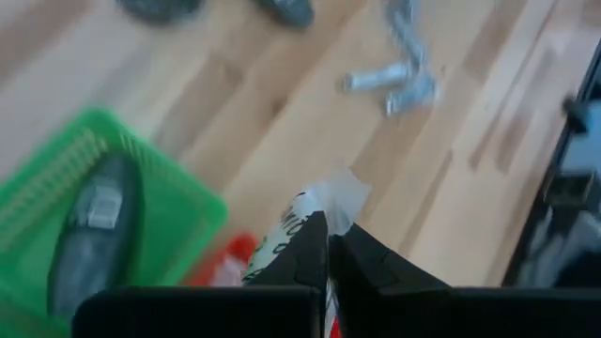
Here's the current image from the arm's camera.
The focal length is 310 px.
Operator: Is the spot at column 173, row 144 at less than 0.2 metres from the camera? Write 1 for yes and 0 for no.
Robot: 0
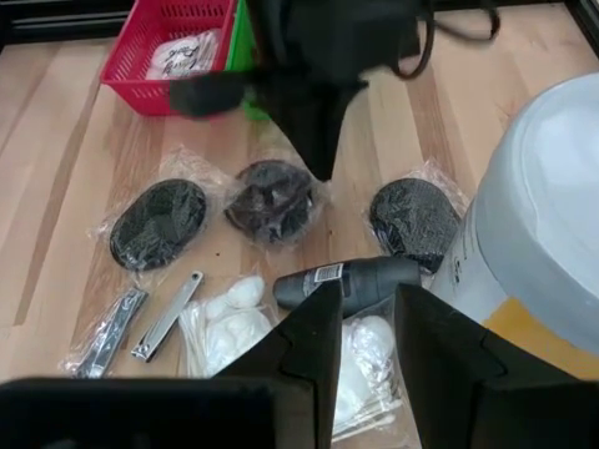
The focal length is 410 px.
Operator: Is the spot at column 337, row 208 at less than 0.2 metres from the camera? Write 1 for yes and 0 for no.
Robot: 0
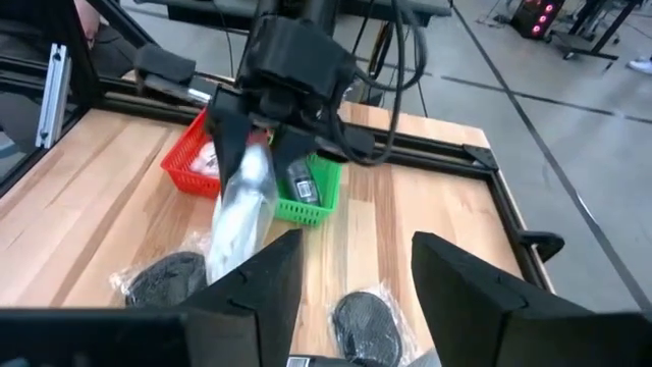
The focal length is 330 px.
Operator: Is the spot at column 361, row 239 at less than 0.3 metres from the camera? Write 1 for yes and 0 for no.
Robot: 0
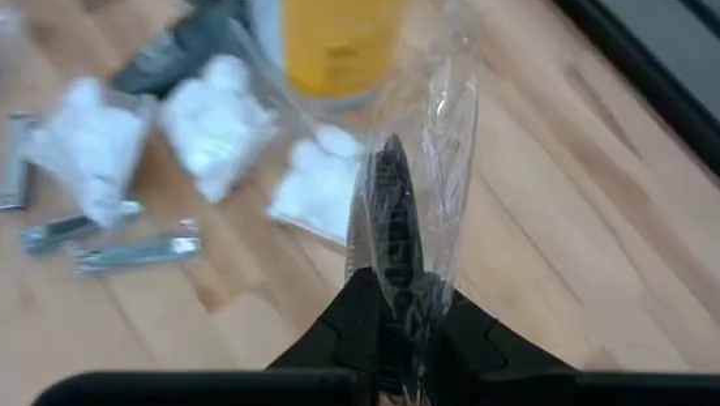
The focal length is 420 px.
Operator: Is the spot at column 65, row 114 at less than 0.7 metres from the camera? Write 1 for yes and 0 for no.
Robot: 1
